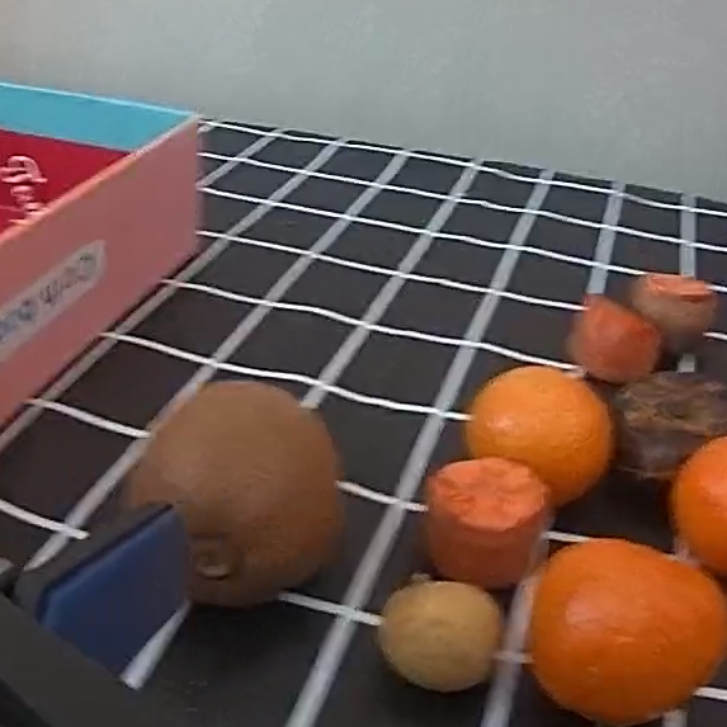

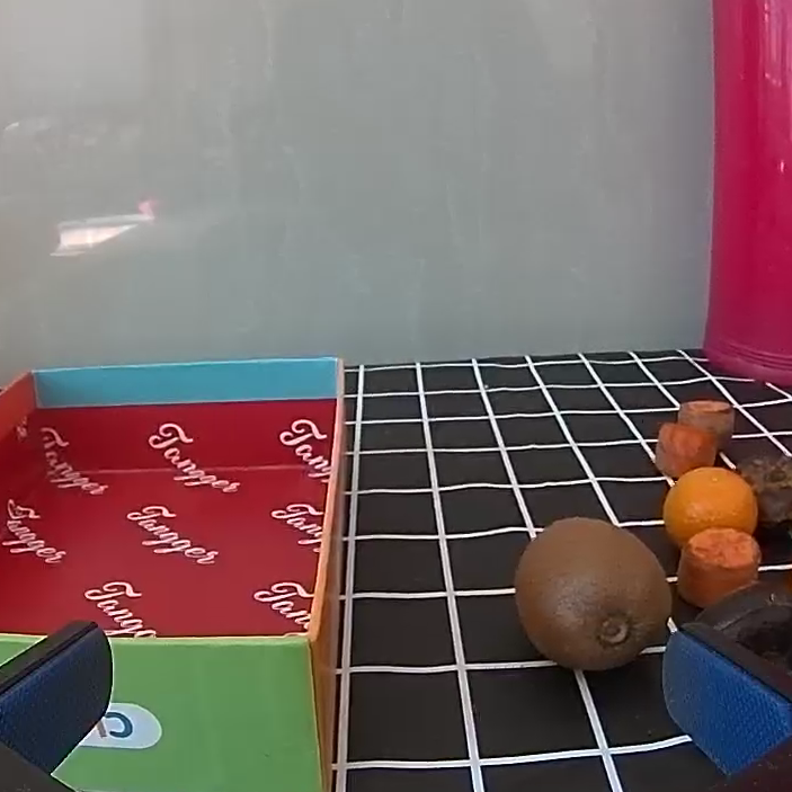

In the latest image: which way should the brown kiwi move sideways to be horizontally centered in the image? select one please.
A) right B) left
B
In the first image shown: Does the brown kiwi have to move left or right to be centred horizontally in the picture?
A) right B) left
A
